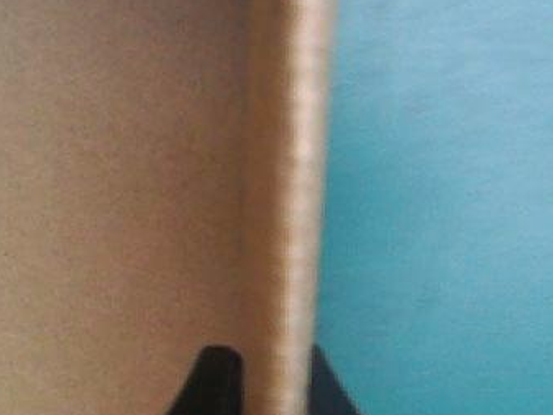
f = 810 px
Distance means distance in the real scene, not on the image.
Straight-line distance, pixel column 71, row 397 to pixel column 15, row 171: 5.3 centimetres.
The distance from pixel column 502, row 151 to pixel column 178, row 40 is 8.4 centimetres.
Measured from the camera, pixel column 532, row 33 is 18.8 centimetres away.
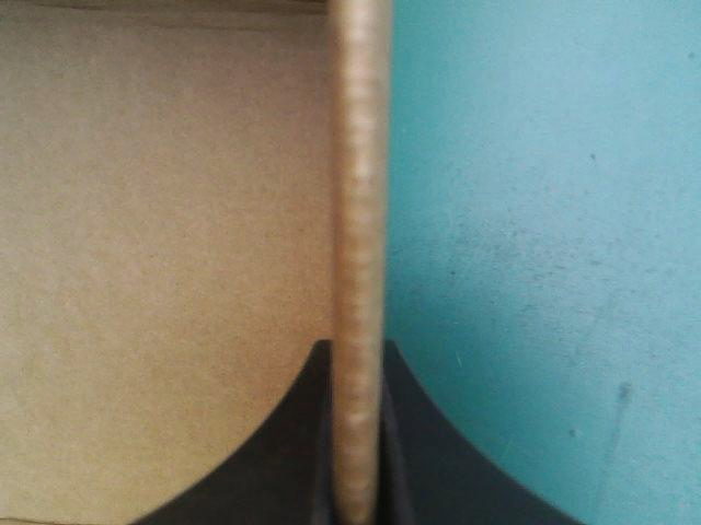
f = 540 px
Straight-line distance, pixel column 559, row 331 to pixel column 645, row 325: 4.8 centimetres.
The distance from pixel column 694, row 378 to pixel column 605, row 281 is 7.0 centimetres.
Measured from the camera, pixel column 645, row 325 is 32.2 centimetres away.
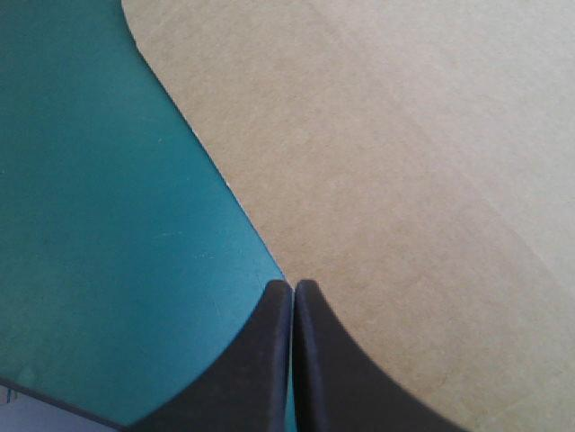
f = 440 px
Straight-line distance, pixel column 169, row 416 to pixel column 73, row 86: 26.4 centimetres.
The distance from pixel column 286, row 234 to pixel column 110, row 297 is 9.5 centimetres.
Measured from the camera, pixel column 169, row 416 is 6.1 centimetres away.
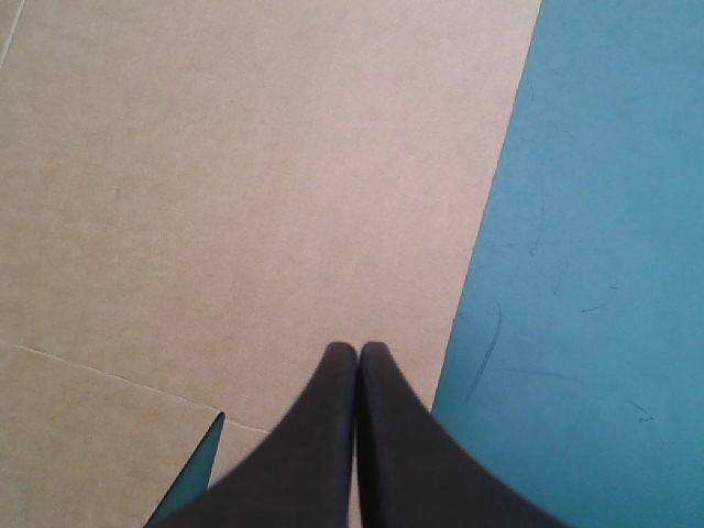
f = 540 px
Straight-line distance, pixel column 127, row 436 to pixel column 201, row 154: 15.0 centimetres.
The distance from pixel column 516, row 274 to pixel column 17, row 309 is 26.0 centimetres.
Measured from the camera, pixel column 446, row 254 is 27.8 centimetres away.
